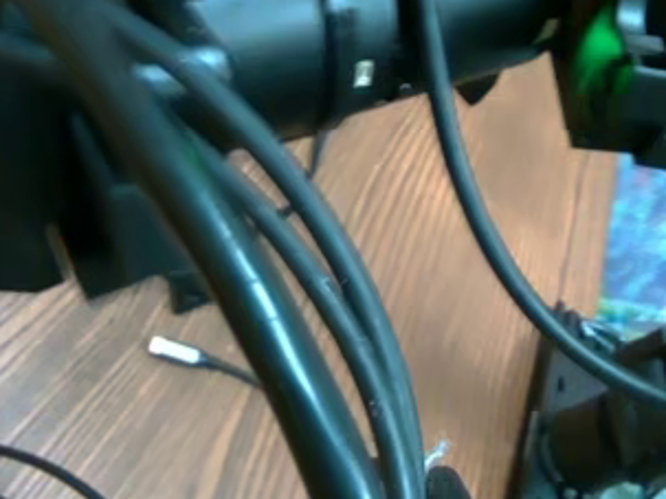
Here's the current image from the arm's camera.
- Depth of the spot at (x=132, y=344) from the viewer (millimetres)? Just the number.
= 436
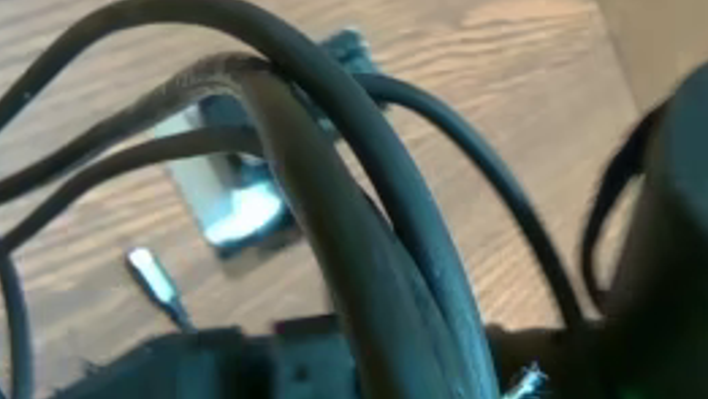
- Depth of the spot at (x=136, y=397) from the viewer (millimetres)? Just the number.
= 169
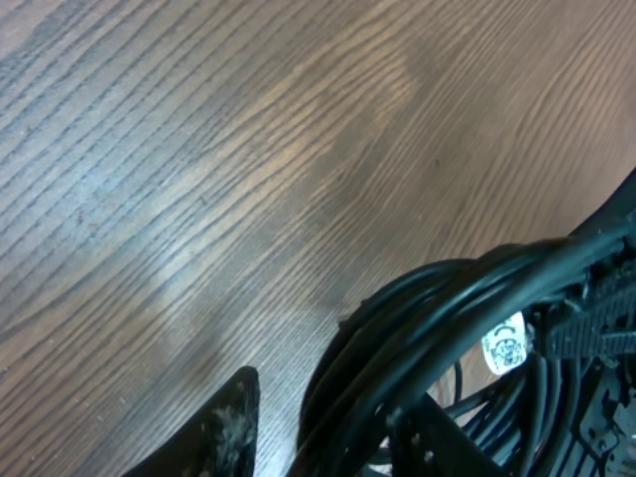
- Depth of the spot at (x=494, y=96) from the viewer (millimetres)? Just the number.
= 374
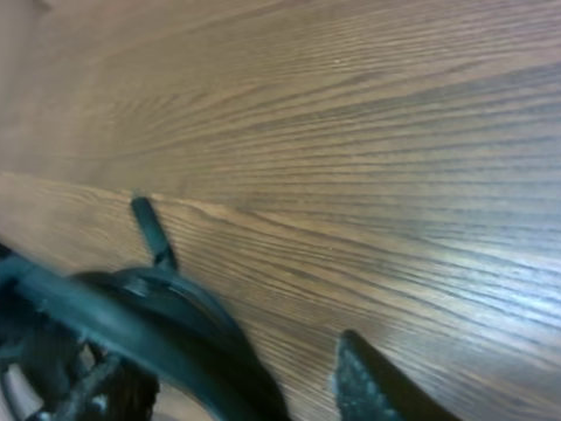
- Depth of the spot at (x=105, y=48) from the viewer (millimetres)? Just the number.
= 572
